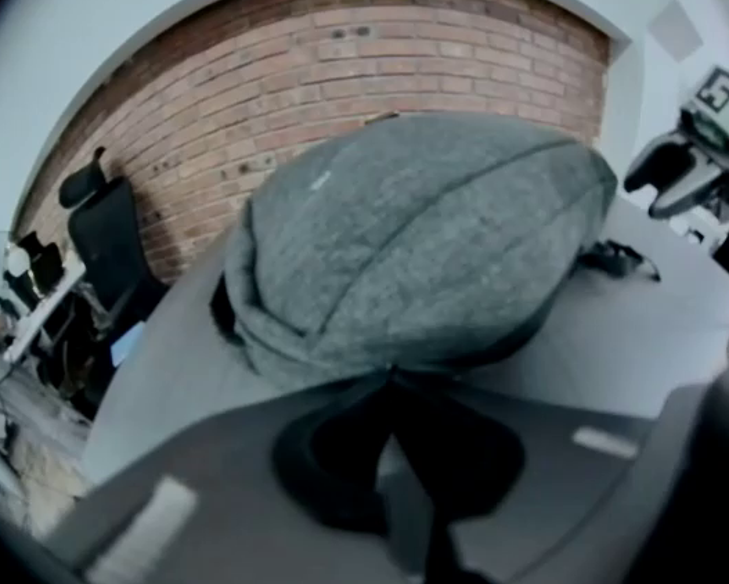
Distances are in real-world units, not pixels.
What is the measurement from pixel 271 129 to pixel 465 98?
63.4 cm

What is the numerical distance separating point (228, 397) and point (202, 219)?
0.88 meters

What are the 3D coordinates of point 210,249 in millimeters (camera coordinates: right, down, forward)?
(-306, -77, 364)

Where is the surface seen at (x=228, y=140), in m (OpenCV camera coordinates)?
(-0.470, -0.491, 0.534)

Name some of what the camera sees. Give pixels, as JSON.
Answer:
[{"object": "office chair", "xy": [109, 235]}]

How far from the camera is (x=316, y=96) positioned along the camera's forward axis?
18.36 inches

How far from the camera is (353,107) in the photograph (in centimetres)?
49.3

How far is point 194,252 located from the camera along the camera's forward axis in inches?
32.11

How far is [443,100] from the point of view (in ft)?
1.53

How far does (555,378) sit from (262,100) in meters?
0.87

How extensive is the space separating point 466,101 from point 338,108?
0.42m

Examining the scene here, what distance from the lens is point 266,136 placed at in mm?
539

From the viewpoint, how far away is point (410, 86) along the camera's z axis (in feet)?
1.46

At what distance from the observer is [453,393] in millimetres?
76

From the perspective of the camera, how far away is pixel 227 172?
0.61m
